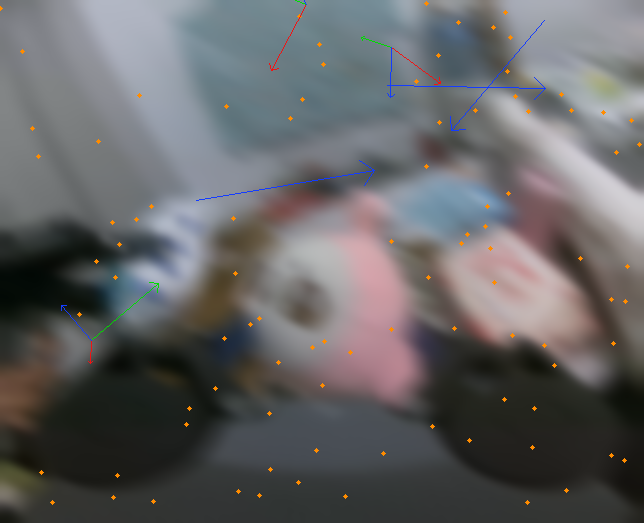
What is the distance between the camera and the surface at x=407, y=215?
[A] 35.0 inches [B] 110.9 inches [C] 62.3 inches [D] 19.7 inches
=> [D]
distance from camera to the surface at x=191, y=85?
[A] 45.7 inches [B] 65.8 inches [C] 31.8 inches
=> [B]
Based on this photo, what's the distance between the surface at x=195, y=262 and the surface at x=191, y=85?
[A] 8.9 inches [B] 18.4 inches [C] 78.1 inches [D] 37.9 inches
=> [C]
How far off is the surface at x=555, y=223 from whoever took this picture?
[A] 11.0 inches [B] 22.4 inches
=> [A]
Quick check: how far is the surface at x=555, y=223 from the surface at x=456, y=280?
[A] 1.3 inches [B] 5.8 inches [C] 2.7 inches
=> [B]
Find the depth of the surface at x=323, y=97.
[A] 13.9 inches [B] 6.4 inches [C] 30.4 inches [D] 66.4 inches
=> [D]
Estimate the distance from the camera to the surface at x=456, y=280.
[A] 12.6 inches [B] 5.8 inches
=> [A]
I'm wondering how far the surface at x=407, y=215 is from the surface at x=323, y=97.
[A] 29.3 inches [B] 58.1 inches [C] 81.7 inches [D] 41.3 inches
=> [B]
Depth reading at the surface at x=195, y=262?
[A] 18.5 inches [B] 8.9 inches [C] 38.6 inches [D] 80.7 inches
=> [B]
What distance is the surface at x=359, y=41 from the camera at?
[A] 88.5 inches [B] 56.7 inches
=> [B]
